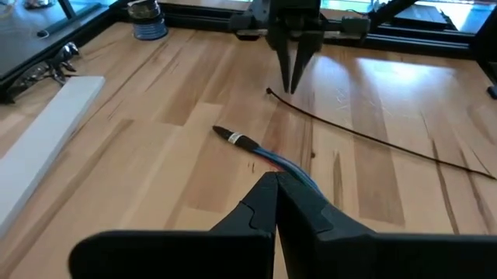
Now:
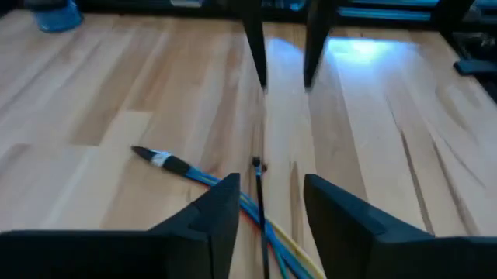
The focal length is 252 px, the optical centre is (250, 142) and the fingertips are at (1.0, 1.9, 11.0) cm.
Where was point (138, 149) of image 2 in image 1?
[218, 128]
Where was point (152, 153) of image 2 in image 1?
[229, 132]
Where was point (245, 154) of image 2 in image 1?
[298, 142]
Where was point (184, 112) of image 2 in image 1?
[249, 107]
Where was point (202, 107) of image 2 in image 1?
[263, 104]
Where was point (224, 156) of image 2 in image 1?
[280, 142]
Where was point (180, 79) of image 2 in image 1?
[245, 82]
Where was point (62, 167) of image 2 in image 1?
[157, 138]
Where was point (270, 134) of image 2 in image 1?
[318, 130]
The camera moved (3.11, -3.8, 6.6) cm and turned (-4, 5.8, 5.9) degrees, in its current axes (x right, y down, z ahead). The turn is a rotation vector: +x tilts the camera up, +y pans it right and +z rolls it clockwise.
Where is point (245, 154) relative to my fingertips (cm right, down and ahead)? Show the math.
Same point in image 1: (298, 142)
Lens distortion: small
With the camera's turn undone = (298, 142) rotated by (4, -5.8, -5.9) degrees = (271, 121)
Shift in y = 121 − 154 = -33 px
Pixels from centre = 121 − 142 = -21 px
Depth = (focal length × move down − pixels from centre × move ahead) / shift = (252 × (-3.8) − (-21) × 6.6) / (-33) = (-957.6 − (-138.6)) / (-33) = -819 / (-33) = 24.8 cm
Right of the camera = (x − centre x) × depth / focal length = (245 − 250) × 24.8 / 252 = -0.5 cm
Down from the camera = (y − centre y) × depth / focal length = (154 − 142) × 24.8 / 252 = 1.2 cm
From the fingertips = (right, down, depth) − fingertips = (-0.5, 1.2, 24.8) − (1.0, 1.9, 11.0) = (-1.5, -0.7, 13.8) cm
Between the fingers? no
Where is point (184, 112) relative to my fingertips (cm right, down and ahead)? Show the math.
Same point in image 1: (249, 107)
Lens distortion: small
With the camera's turn undone = (249, 107) rotated by (4, -5.8, -5.9) degrees = (219, 90)
Shift in x = 219 − 184 = 35 px
Pixels from centre = 219 − 250 = -31 px
Depth = (focal length × move right − pixels from centre × move ahead) / shift = (252 × 3.11 − (-31) × 6.6) / 35 = (783.72 − (-204.6)) / 35 = 988.32 / 35 = 28.2 cm
Right of the camera = (x − centre x) × depth / focal length = (184 − 250) × 28.2 / 252 = -7.4 cm
Down from the camera = (y − centre y) × depth / focal length = (112 − 142) × 28.2 / 252 = -3.4 cm
From the fingertips = (right, down, depth) − fingertips = (-7.4, -3.4, 28.2) − (1.0, 1.9, 11.0) = (-8.4, -5.3, 17.2) cm
Between the fingers? no
